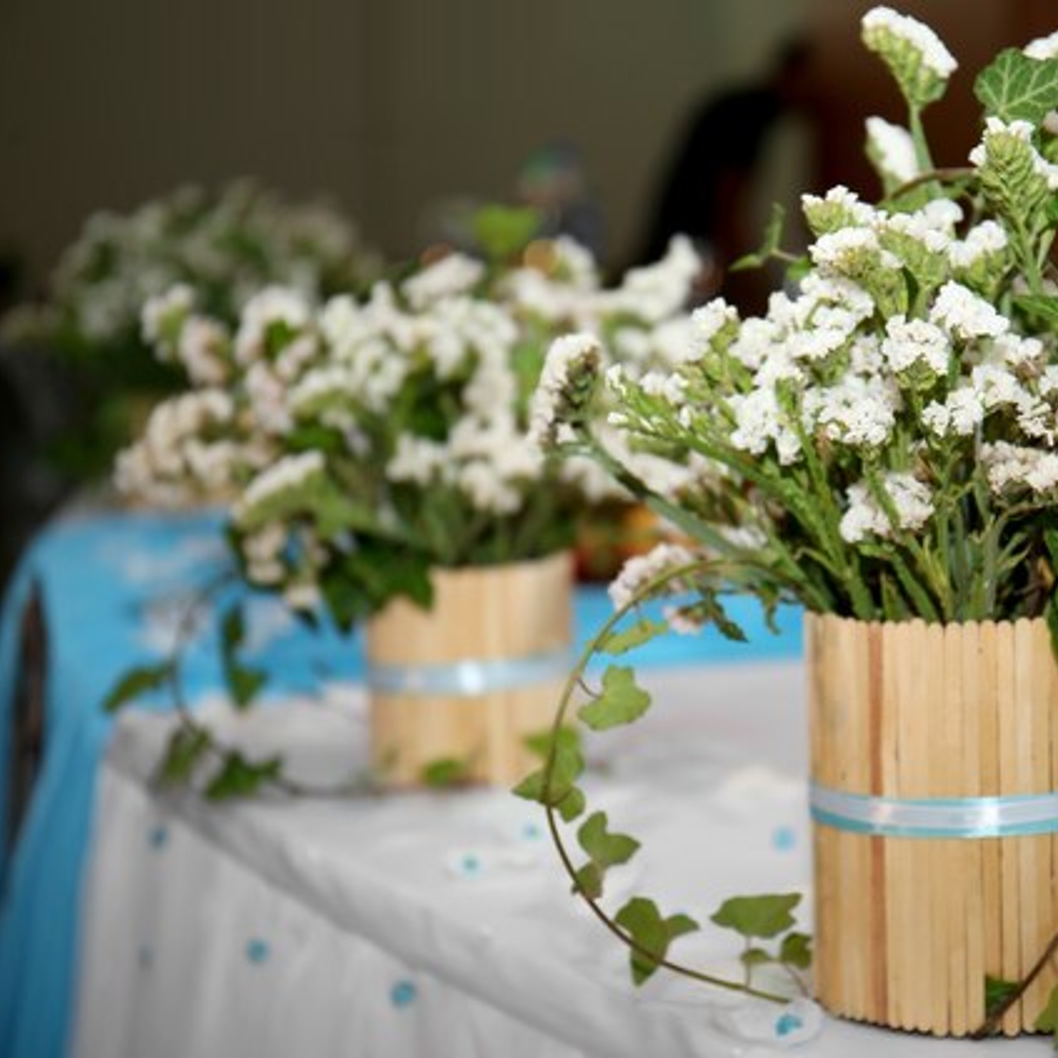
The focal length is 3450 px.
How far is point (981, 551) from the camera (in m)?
1.069
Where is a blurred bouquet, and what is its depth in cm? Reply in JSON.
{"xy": [391, 421], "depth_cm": 145.2}
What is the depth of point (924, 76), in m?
1.091
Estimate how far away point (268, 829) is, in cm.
140.7
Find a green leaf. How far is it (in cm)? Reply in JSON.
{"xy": [1024, 86], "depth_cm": 103.3}
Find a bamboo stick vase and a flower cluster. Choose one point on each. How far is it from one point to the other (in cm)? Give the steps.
Bamboo stick vase: pixel (971, 811), depth ≈ 106.0 cm
Flower cluster: pixel (1006, 353), depth ≈ 102.4 cm
Gap in the image plane ≈ 13.9 cm
Depth gap = 106.0 - 102.4 = 3.6 cm
Straight-line distance = √(gap in the image plane² + depth gap²) = √(13.9² + 3.6²) = 14.4 cm
